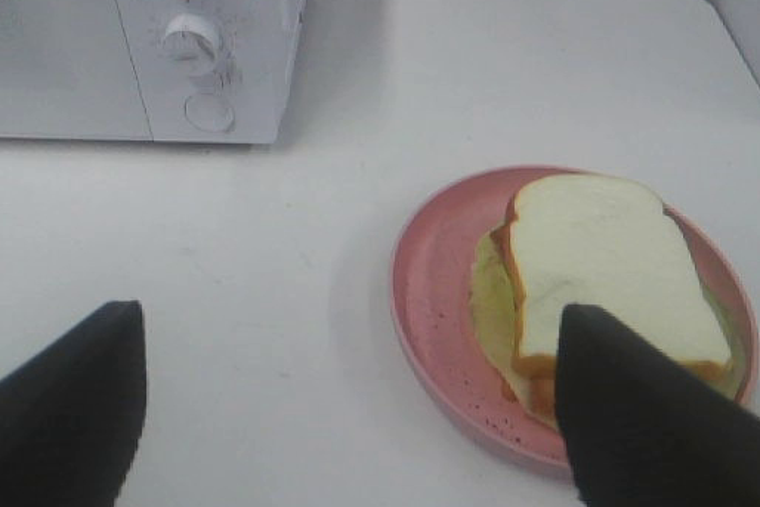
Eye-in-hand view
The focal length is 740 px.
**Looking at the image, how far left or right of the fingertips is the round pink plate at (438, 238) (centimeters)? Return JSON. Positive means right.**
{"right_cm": 6.2}

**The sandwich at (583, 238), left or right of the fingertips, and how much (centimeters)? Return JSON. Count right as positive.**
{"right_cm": 13.9}

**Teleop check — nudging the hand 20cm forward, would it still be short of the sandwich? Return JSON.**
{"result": true}

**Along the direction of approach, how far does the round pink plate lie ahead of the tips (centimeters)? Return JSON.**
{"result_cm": 33.6}

